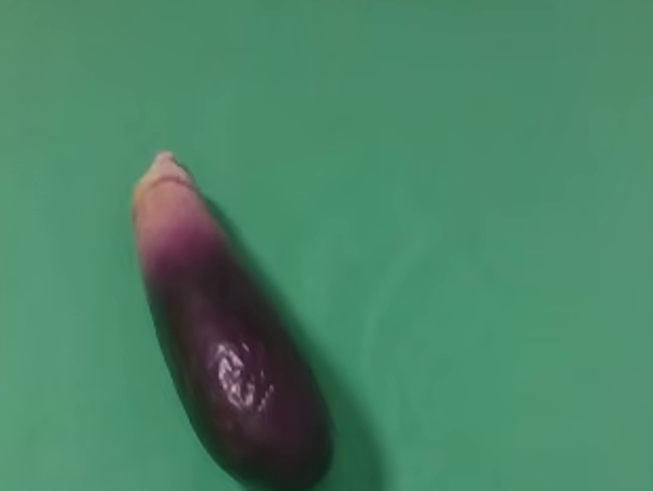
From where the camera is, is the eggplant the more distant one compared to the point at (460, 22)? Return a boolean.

False

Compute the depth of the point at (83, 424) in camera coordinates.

0.420 m

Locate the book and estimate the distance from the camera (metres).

I'd need a view that shows the book, and this one doesn't.

